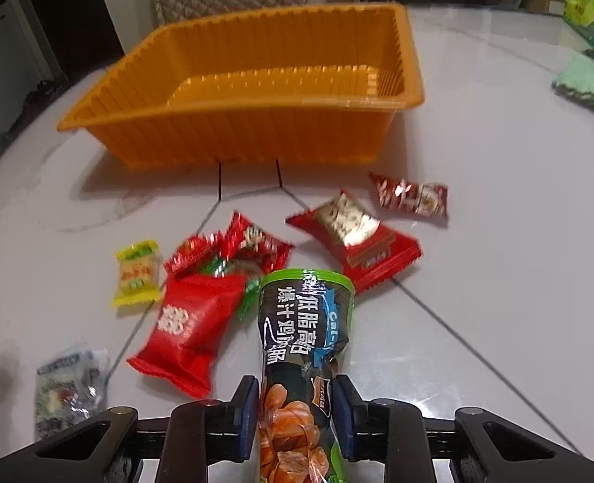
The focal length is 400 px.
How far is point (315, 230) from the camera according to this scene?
0.23 m

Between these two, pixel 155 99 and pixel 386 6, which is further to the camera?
pixel 155 99

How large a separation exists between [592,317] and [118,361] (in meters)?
0.28

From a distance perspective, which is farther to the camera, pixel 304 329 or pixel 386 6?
pixel 386 6

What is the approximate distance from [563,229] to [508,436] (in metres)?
0.22

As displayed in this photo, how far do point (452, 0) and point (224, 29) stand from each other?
1219mm

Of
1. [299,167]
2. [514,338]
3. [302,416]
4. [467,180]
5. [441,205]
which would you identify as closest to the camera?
[302,416]

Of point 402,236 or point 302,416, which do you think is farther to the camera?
point 402,236

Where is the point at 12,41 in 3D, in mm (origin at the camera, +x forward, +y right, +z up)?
(2058, -1986, 1494)

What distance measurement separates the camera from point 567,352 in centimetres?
17.8

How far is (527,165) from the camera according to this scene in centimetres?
27.6

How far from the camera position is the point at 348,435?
94 mm

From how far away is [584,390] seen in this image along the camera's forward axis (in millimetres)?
163

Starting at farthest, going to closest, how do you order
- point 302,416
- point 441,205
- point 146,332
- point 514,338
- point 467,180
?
1. point 467,180
2. point 441,205
3. point 146,332
4. point 514,338
5. point 302,416

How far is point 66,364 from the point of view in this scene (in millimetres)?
189

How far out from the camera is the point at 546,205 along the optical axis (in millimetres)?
247

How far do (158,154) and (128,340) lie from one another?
0.530 ft

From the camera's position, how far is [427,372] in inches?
7.34

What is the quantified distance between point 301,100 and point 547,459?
0.22 m

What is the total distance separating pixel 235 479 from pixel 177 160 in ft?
0.81

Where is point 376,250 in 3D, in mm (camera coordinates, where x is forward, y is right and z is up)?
(209, 42, -5)

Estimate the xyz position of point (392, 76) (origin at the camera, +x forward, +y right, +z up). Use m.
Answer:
(0.302, 0.077, 0.136)

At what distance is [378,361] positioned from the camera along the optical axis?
194 mm
